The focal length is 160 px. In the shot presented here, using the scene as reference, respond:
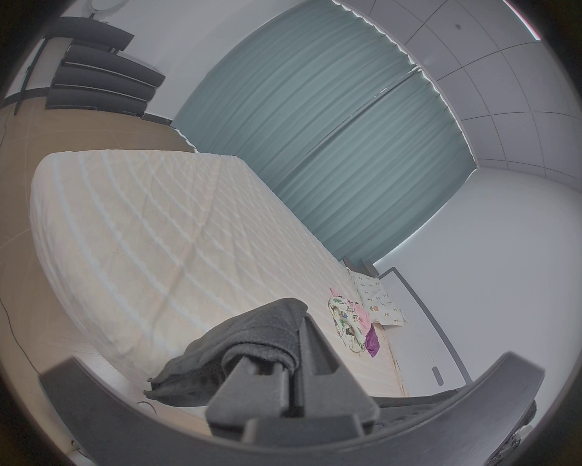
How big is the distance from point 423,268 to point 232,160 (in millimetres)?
2095

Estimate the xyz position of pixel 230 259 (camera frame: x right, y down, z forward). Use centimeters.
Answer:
(-18.2, 8.2, 46.3)

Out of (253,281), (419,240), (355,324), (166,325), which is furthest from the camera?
(419,240)

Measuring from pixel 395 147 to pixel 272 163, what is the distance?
1454 millimetres

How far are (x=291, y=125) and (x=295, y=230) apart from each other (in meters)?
1.202

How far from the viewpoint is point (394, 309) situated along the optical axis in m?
1.144

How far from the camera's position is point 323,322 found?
2.038ft

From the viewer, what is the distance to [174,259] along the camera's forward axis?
1.025ft

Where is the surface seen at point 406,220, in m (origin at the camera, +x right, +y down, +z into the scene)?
(1.518, -0.166, 1.769)

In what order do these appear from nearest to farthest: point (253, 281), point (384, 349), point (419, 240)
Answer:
point (253, 281) < point (384, 349) < point (419, 240)

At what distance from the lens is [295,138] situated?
5.182 ft

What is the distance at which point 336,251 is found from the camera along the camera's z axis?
2.033m

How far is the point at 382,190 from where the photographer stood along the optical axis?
1676 millimetres

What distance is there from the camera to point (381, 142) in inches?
58.19

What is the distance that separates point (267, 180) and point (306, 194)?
490 millimetres

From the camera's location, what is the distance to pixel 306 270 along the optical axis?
0.856 metres

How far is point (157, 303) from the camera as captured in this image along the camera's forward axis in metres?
0.224

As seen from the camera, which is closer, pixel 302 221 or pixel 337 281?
pixel 337 281

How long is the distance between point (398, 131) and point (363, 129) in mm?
449

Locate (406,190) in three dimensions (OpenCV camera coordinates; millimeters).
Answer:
(1425, -522, 1633)

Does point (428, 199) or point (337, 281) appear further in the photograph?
point (428, 199)

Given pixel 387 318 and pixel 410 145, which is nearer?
pixel 387 318

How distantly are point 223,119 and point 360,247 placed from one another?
2.369 meters
